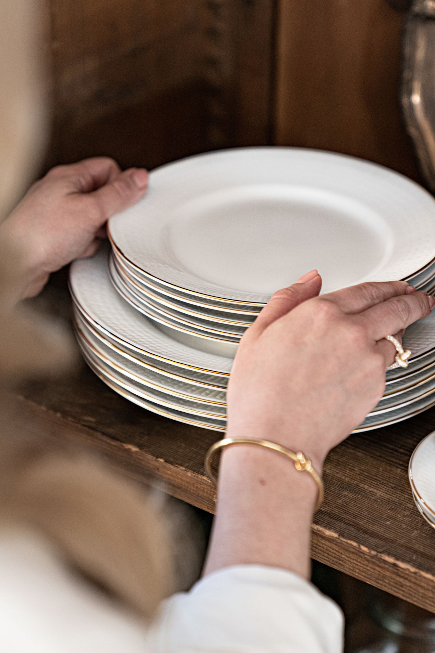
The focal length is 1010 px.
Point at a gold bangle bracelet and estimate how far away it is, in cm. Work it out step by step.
Position in the image: (271, 445)
Endpoints: (210, 447), (320, 478)
Size in the image = √((320 − 210)² + (478 − 447)²) = 114 px
Actual size ≈ 6.3 cm
Depth = focal length × actual size / size in the image = 1010 × 6.3 / 114 = 55.8 cm
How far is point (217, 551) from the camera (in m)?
0.536
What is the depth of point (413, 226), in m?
0.749
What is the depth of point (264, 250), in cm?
76.0
